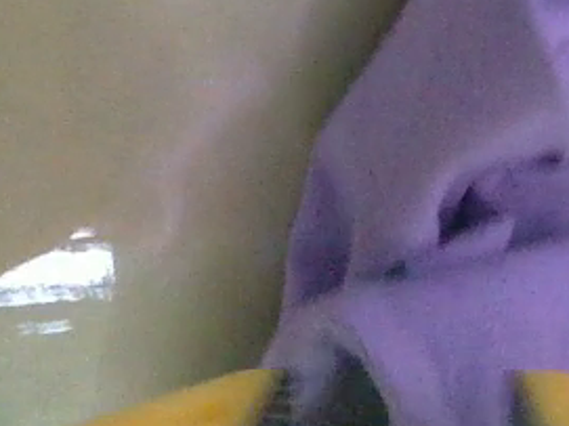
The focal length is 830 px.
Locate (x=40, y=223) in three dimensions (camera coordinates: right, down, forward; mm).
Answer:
(-25, 1, 91)

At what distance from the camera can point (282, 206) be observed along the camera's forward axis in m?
0.11

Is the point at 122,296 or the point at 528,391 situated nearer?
the point at 528,391

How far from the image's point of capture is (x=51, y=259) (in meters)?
0.10

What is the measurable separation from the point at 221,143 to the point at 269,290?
0.03m

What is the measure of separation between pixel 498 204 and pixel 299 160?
1.24 inches

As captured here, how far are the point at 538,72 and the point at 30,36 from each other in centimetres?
5.4

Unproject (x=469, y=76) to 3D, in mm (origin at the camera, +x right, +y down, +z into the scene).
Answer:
(22, -16, 96)

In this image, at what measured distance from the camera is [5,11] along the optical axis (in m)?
0.07

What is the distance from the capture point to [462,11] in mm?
97

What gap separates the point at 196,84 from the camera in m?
0.09

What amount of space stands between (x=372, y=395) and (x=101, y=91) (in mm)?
48

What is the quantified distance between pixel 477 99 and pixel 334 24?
1.9 centimetres

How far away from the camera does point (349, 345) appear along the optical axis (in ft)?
0.32

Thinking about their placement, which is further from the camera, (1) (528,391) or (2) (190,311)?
(2) (190,311)

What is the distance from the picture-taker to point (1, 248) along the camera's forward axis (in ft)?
0.29

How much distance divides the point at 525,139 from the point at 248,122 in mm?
33

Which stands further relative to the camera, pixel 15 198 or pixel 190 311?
pixel 190 311

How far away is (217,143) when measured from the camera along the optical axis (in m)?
0.10

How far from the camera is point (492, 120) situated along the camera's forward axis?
95 millimetres

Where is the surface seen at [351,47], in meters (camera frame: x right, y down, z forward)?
(0.008, -0.021, 0.102)
